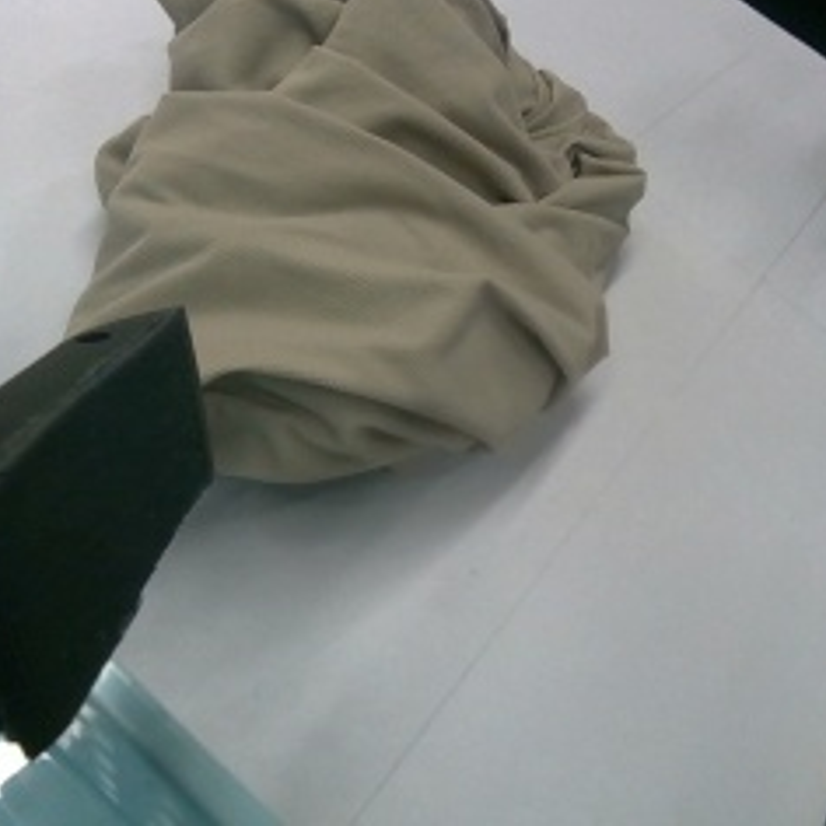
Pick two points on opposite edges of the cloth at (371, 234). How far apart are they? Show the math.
Physical size ≈ 17.6 cm
Opposite edges: (103, 234), (628, 234)
Size in pixels = 628 − 103 = 525 px
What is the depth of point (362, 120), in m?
0.21
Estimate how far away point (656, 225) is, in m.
0.34
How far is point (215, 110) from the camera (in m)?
0.20
